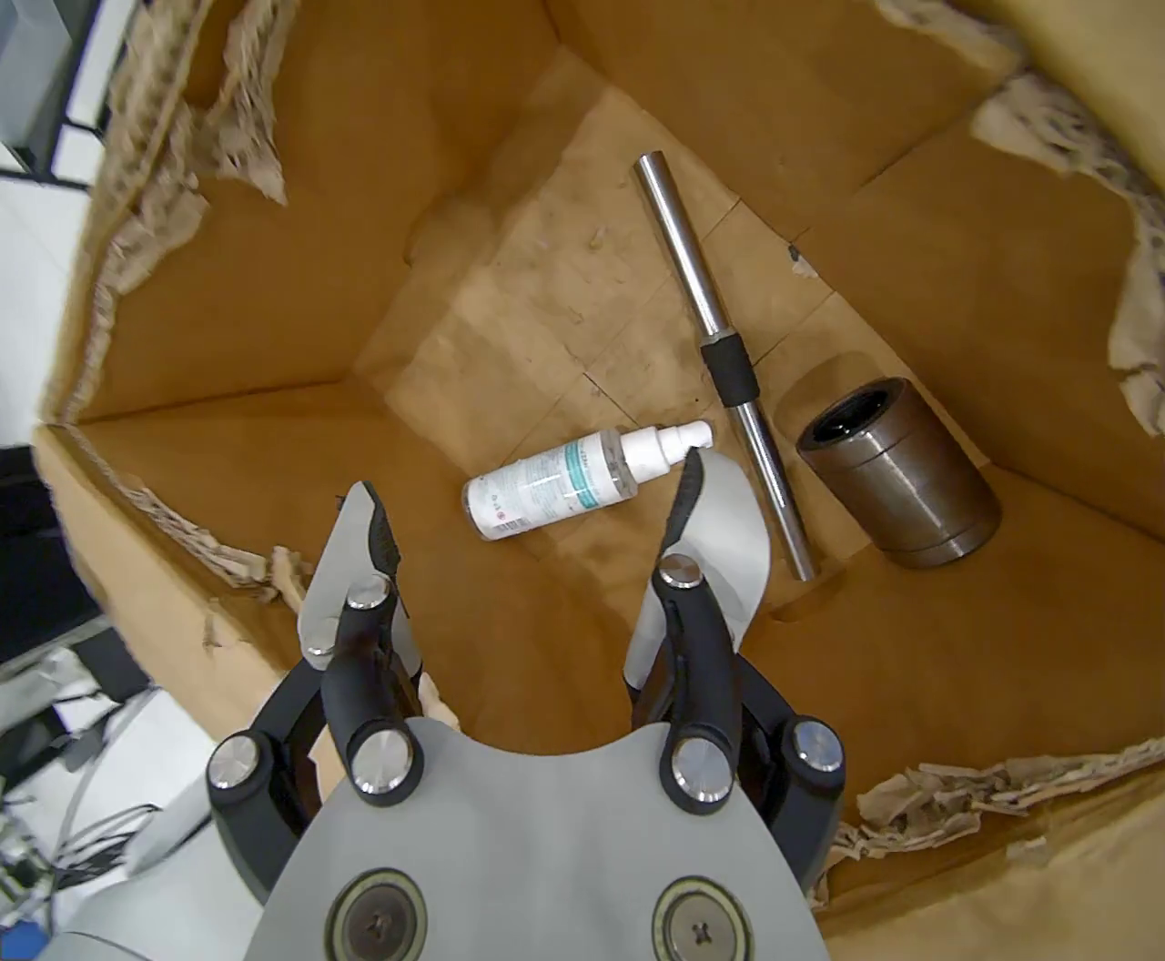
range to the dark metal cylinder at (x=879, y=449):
17 centimeters
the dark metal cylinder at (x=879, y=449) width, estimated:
5 centimeters
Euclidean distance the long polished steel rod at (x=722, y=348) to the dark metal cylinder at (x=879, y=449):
8 centimeters
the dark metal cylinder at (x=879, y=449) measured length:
9 centimeters
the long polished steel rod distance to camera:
20 centimeters
